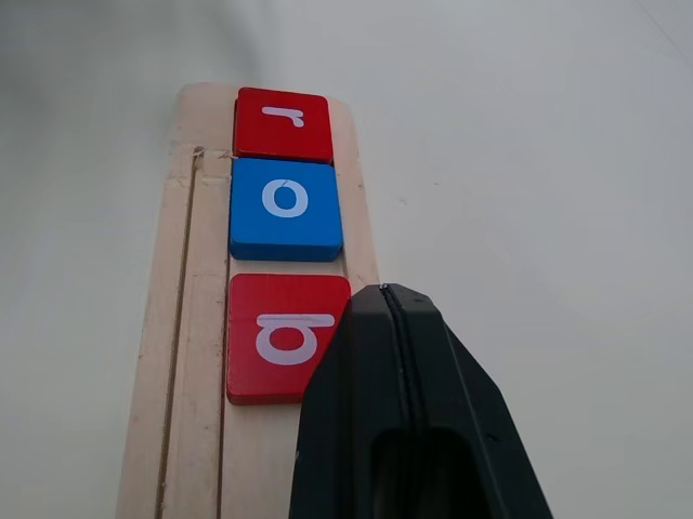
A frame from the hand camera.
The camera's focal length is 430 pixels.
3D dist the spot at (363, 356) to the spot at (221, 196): 8 cm
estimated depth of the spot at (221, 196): 13 cm
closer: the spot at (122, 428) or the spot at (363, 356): The spot at (363, 356)
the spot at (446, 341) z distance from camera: 7 cm
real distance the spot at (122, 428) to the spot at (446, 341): 8 cm
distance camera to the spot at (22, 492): 9 cm
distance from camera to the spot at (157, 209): 13 cm
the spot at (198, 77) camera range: 16 cm
